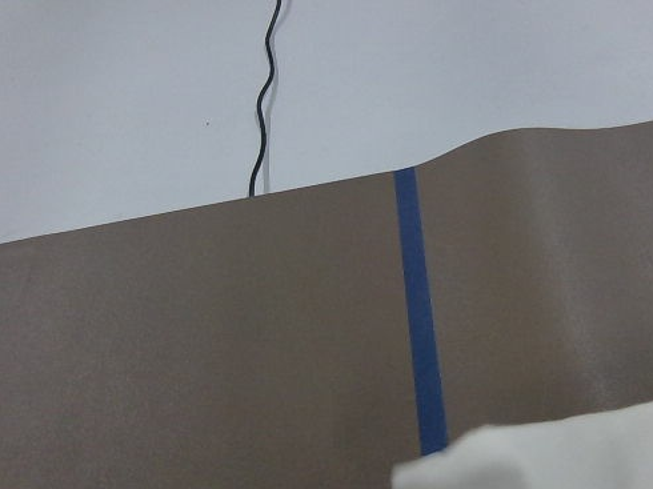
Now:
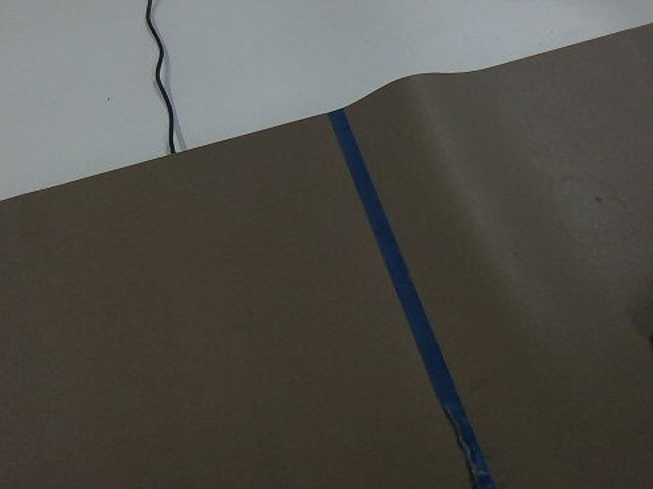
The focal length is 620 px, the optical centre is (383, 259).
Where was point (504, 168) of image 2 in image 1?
[624, 281]
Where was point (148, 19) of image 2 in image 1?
[267, 39]
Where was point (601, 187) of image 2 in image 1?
out of view
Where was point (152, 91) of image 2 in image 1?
[252, 118]
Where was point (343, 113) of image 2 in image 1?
[412, 172]
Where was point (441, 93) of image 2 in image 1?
[552, 158]
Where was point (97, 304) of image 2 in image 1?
[66, 387]
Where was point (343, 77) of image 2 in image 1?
[462, 116]
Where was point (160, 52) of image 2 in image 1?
[270, 75]
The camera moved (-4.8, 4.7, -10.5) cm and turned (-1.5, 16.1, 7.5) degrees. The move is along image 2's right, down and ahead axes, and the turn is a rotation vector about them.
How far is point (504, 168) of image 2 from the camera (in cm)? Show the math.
In image 1: (624, 281)
Lens distortion: small
Without the rotation = (624, 281) rotated by (1.5, -16.1, -7.5) degrees = (439, 245)
Shift in y = 245 − 168 = 77 px
Pixels from centre = 245 − 259 = -14 px
Depth = (focal length × move down − pixels from centre × move ahead) / shift = (620 × 4.7 − (-14) × (-10.5)) / 77 = (2914 − 147) / 77 = 2767 / 77 = 35.9 cm
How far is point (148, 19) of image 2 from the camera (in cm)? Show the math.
In image 1: (267, 39)
Lens distortion: small
Without the rotation = (267, 39) rotated by (1.5, -16.1, -7.5) degrees = (36, 27)
Shift in x = 36 − 148 = -112 px
Pixels from centre = 36 − 383 = -347 px
Depth = (focal length × move right − pixels from centre × move ahead) / shift = (620 × (-4.8) − (-347) × (-10.5)) / (-112) = (-2976 − 3643.5) / (-112) = -6619.5 / (-112) = 59.1 cm
